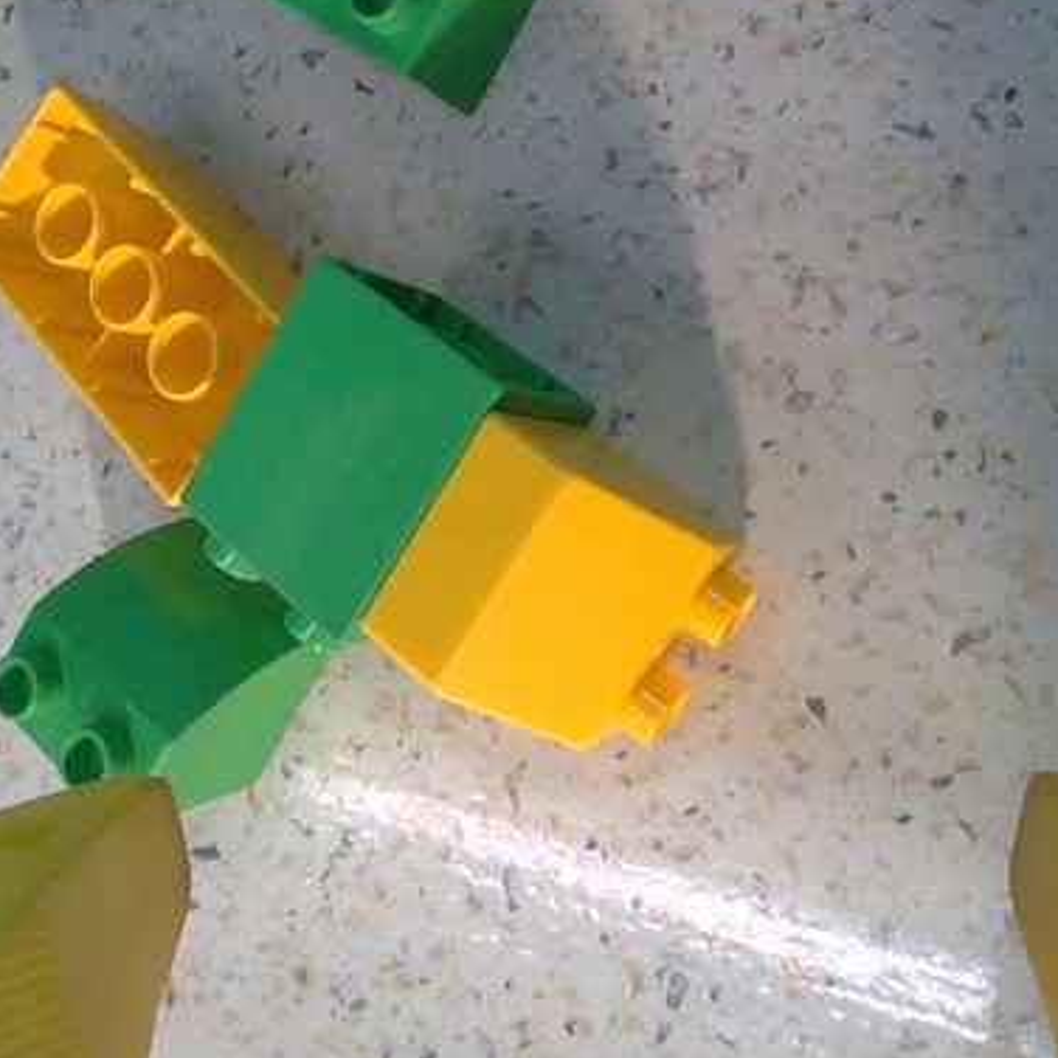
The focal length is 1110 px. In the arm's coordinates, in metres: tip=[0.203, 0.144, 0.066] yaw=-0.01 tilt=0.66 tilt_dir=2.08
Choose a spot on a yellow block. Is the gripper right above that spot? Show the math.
Yellow block: at (536, 586)
Spot straight below the gripper: (754, 726)
Offset right in the image ≈ -0.018 m
Offset up in the image ≈ 0.020 m
Image right, in the arm's axes = (cos(yaw), sin(yaw)) = (cos(-0.01), sin(-0.01)) = (1.000, -0.010)
Image up, in the arm's axes = (-sin(yaw), cos(yaw)) = (0.010, 1.000)
Move = offset right · image right + offset up · image up = -0.018 · (1.000, -0.010) + 0.020 · (0.010, 1.000) = (-0.018, 0.020) m
New position = tip + move = (0.203, 0.144) + (-0.018, 0.020) = (0.185, 0.164) m
Length of the move = √((-0.018)² + 0.020²) = 0.027 m
Lined up (within 0.02 m)? 0.027 ≥ 0.02, so no
